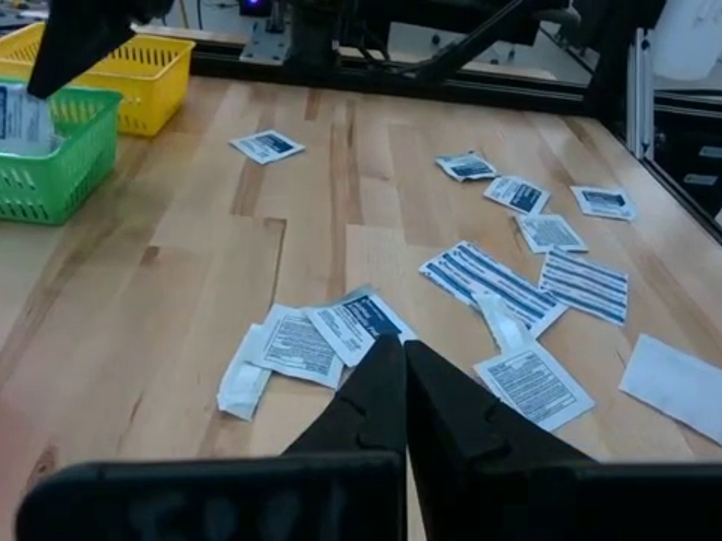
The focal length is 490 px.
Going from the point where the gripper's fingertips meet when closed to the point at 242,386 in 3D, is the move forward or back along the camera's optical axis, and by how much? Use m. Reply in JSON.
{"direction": "forward", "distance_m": 0.135}

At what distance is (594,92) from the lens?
23.45 inches

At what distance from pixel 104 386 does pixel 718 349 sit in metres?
0.359

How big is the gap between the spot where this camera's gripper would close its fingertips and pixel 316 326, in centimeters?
17.5

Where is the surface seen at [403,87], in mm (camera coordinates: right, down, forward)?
(51, -218, 582)

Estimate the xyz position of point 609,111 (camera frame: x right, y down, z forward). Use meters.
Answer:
(0.307, -0.196, 0.598)

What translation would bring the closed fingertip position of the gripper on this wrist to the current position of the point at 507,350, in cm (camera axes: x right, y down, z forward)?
(7.5, 2.7, 17.3)

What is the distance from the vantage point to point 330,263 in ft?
1.079

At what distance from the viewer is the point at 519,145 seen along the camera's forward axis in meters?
0.519

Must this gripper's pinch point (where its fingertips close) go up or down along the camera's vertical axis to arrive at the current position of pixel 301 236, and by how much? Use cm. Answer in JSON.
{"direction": "up", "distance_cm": 4.4}

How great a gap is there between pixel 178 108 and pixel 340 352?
34.8cm

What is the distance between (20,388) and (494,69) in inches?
24.55

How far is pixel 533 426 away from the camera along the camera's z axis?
0.220ft

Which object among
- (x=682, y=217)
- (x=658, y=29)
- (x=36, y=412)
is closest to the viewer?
(x=36, y=412)

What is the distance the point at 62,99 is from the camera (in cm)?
36.3

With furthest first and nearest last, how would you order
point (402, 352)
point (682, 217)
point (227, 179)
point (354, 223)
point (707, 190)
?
point (707, 190) > point (682, 217) > point (227, 179) > point (354, 223) > point (402, 352)

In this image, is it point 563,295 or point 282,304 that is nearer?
point 282,304

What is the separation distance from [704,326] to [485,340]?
159 mm

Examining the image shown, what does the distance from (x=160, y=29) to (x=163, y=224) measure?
1.416 ft

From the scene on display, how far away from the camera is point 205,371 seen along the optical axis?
0.249 metres

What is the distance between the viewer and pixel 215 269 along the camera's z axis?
31.0 cm

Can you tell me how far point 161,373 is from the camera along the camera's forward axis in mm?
246

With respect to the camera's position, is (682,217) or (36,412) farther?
(682,217)

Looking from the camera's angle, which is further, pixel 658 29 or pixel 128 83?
pixel 658 29

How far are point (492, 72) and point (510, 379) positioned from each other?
0.492m

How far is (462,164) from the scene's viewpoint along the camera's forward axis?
1.510ft

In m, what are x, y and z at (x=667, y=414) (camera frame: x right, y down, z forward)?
(0.166, 0.078, 0.261)
